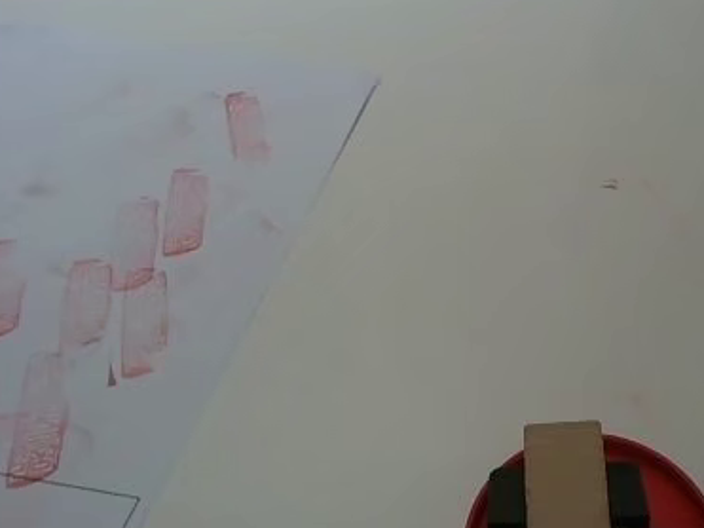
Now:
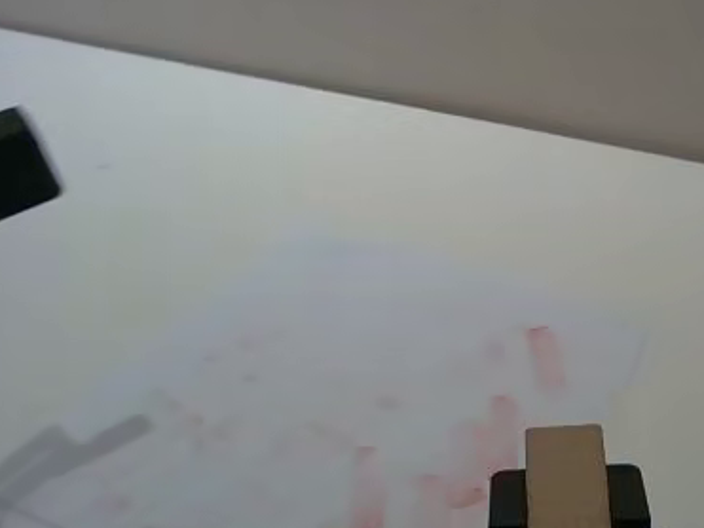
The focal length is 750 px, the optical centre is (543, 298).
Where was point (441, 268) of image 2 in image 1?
[115, 38]
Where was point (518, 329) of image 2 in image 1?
[211, 96]
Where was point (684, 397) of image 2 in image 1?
[406, 150]
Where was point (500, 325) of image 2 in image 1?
[187, 94]
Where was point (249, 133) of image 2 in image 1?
out of view
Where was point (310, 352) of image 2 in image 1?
out of view
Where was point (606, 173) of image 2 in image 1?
out of view
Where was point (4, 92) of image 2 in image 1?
out of view
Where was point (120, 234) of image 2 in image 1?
out of view
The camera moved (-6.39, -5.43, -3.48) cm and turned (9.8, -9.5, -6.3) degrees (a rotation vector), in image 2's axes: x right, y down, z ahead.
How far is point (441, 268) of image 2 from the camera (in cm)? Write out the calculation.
Same point in image 1: (115, 38)
Lens distortion: small
With the camera's turn undone = (115, 38) rotated by (-9.8, 9.5, 6.3) degrees = (302, 155)
Disparity in x = 302 − 441 = -139 px
Pixels from centre = 302 − 543 = -241 px
Depth = (focal length × move right − pixels from centre × move ahead) / disparity = (750 × (-6.39) − (-241) × (-3.48)) / (-139) = (-4792.5 − 838.68) / (-139) = -5631.18 / (-139) = 40.5 cm
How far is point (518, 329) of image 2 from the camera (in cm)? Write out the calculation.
Same point in image 1: (211, 96)
Lens distortion: small
With the camera's turn undone = (211, 96) rotated by (-9.8, 9.5, 6.3) degrees = (374, 210)
Disparity in x = 374 − 518 = -144 px
Pixels from centre = 374 − 543 = -169 px
Depth = (focal length × move right − pixels from centre × move ahead) / disparity = (750 × (-6.39) − (-169) × (-3.48)) / (-144) = (-4792.5 − 588.12) / (-144) = -5380.62 / (-144) = 37.4 cm
